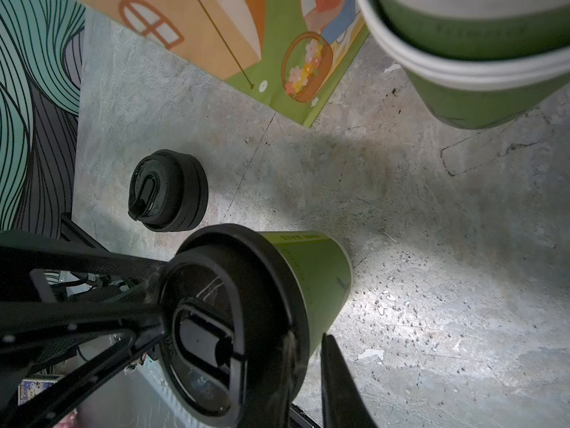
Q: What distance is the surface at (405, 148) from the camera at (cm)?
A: 17.2 cm
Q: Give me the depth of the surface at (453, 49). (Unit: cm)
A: 5.9 cm
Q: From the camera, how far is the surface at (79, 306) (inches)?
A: 3.9 in
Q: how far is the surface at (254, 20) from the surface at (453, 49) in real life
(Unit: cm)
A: 10.0 cm
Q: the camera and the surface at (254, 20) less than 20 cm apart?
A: yes
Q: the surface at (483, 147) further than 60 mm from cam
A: yes
